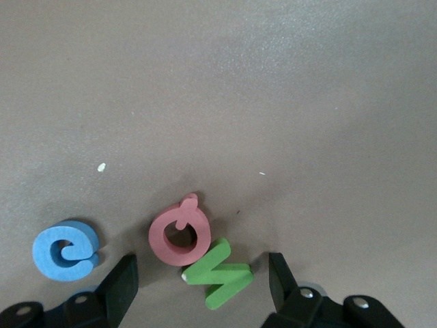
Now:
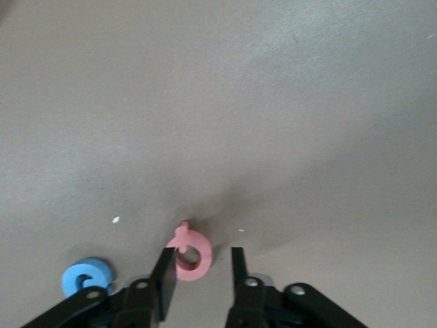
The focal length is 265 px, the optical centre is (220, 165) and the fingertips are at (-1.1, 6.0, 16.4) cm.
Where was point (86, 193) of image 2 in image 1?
[61, 133]
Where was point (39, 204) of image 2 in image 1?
out of view
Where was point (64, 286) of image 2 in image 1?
[35, 257]
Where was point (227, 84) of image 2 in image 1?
out of view
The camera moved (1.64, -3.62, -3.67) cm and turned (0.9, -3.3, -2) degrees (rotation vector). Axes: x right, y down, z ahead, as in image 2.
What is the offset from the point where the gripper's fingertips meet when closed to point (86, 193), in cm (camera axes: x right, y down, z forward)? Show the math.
Match in image 1: (61, 133)
Lens distortion: small
Without the rotation = (61, 133) rotated by (-0.9, 3.3, 2) degrees = (82, 133)
Parallax in y = 133 − 193 = -60 px
Pixels from centre = 133 − 165 = -32 px
Depth = (focal length × move down − pixels from centre × move ahead) ÷ parallax = (265 × (-3.62) − (-32) × (-3.67)) ÷ (-60) = (-959.3 − 117.44) ÷ (-60) = -1076.74 ÷ (-60) = 17.9 cm
Right of the camera = (x − centre x) × depth ÷ focal length = (86 − 220) × 17.9 ÷ 265 = -9.1 cm
Down from the camera = (y − centre y) × depth ÷ focal length = (193 − 165) × 17.9 ÷ 265 = 1.9 cm
Offset = (right, down, depth) − fingertips = (-9.1, 1.9, 17.9) − (-1.1, 6.0, 16.4) = (-8.0, -4.1, 1.5) cm
Is that point where the fingertips would close? no
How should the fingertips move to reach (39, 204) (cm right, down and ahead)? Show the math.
Match in image 1: out of view, so can't triangulate
Depth ≈ 18.0 cm
Right of the camera = (x − centre x) × depth ÷ focal length = (39 − 220) × 18.0 ÷ 265 = -12.3 cm
Down from the camera = (y − centre y) × depth ÷ focal length = (204 − 165) × 18.0 ÷ 265 = 2.6 cm
Offset = (right, down, depth) − fingertips = (-12.3, 2.6, 18.0) − (-1.1, 6.0, 16.4) = (-11.2, -3.4, 1.6) cm
Is that point where the fingertips would close? no
